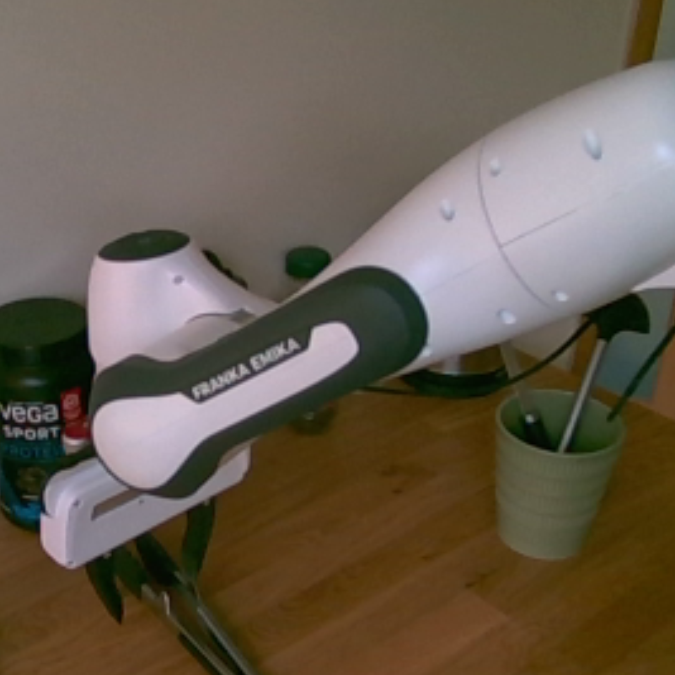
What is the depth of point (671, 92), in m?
0.458
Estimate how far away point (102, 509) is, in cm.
80.9
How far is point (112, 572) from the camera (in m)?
0.856
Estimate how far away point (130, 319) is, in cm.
72.8
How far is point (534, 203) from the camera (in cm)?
49.2
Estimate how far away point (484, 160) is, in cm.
52.0
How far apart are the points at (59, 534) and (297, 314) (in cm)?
32.8
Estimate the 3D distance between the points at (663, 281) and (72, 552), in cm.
48.6
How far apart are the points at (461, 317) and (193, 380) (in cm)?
16.4
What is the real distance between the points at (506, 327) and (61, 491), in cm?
38.4
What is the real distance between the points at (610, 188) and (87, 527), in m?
0.483
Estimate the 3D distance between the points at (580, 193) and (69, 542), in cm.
47.9
